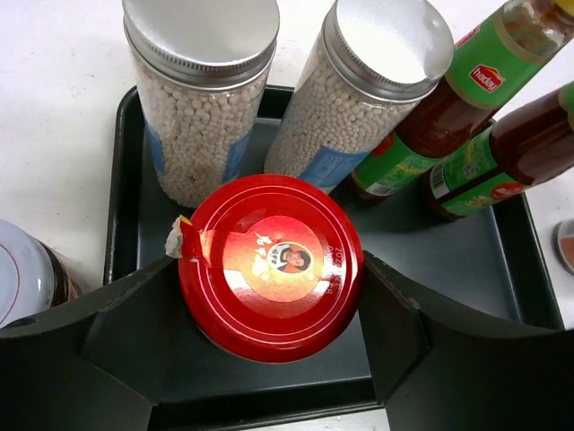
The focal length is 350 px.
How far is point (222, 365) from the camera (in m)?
0.229
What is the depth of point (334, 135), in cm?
18.2
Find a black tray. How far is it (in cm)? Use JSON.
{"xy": [482, 260], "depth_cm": 30.8}
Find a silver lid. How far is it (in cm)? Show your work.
Location: (206, 44)
Opposite edges: (131, 44), (274, 44)
Size in the image = 274 - 131 = 143 px
Physical size ≈ 5.2 cm
Depth = focal length × physical size / size in the image = 350 × 5.2 / 143 = 12.7 cm
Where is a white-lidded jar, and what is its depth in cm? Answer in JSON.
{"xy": [379, 56], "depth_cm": 14.2}
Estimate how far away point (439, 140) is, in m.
0.206
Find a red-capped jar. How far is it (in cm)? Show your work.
Location: (273, 296)
Opposite edges: (253, 359), (289, 177)
Size in the image = √((289 - 253)² + (359 - 177)²) = 186 px
Physical size ≈ 6.4 cm
Depth = focal length × physical size / size in the image = 350 × 6.4 / 186 = 12.0 cm
